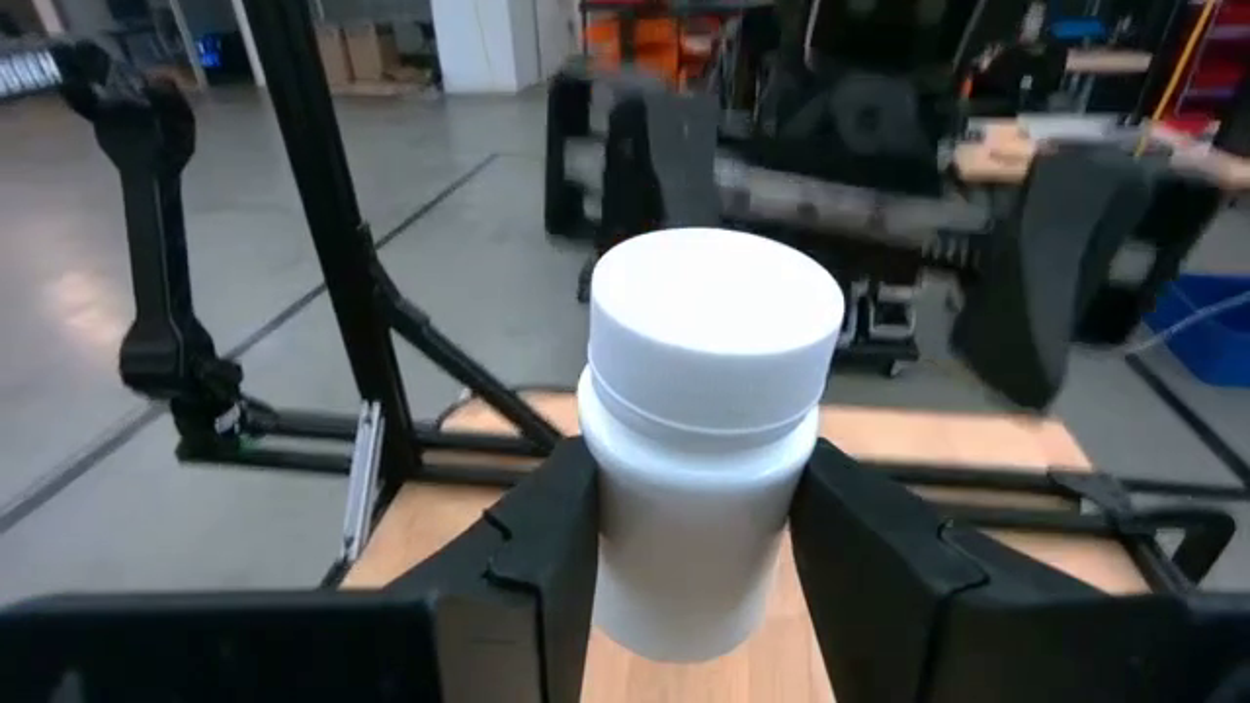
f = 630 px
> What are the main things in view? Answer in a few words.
White bottle, black gripper jaws, robot arms, table, metal frame, blue bin
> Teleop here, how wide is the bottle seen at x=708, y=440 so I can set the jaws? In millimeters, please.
34 millimeters
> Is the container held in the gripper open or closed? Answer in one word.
Closed
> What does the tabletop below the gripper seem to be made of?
The tabletop seems to be made of light-coloured wood.
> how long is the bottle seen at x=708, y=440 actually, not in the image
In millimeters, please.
80 millimeters
